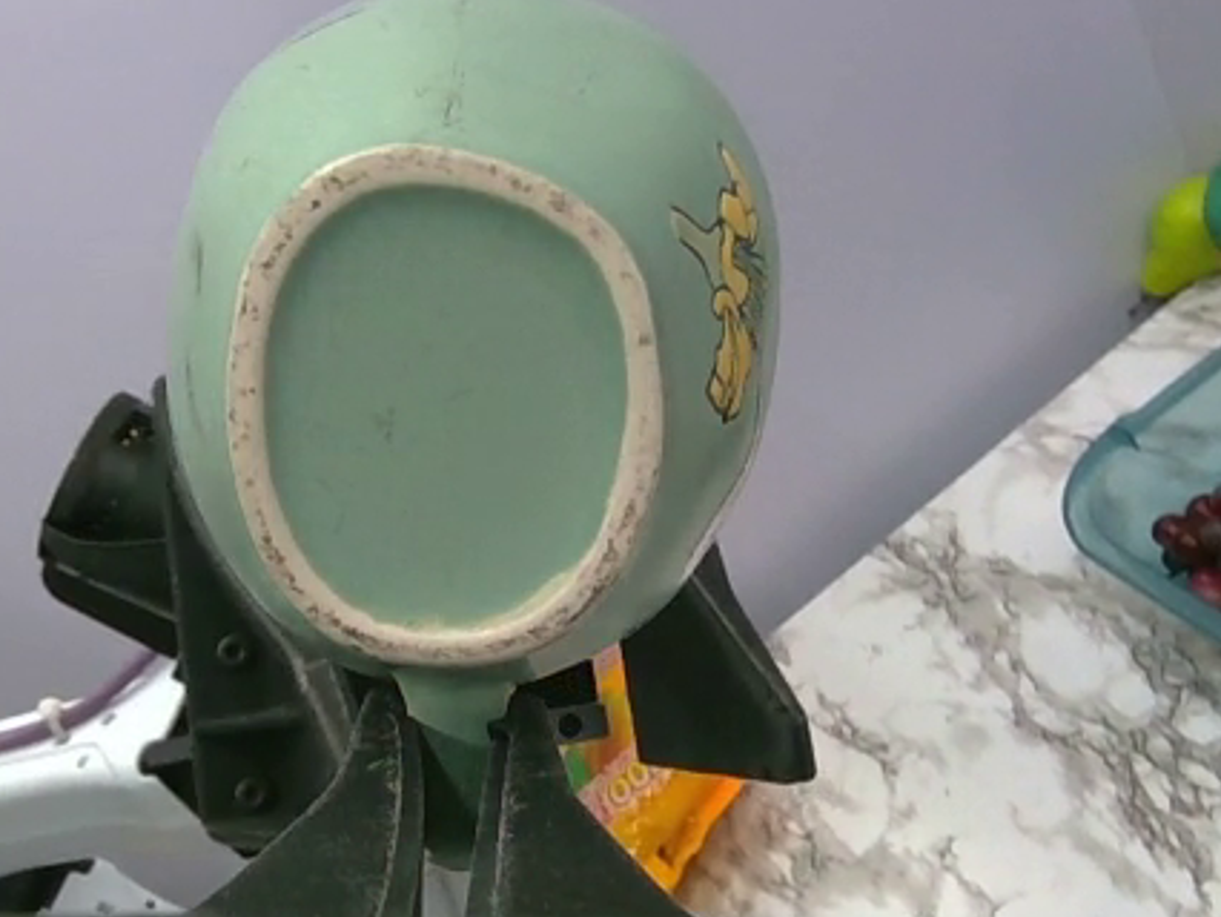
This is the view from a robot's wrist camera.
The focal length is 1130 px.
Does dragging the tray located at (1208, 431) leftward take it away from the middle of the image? no
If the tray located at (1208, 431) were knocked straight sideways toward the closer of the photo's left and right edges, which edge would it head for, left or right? right
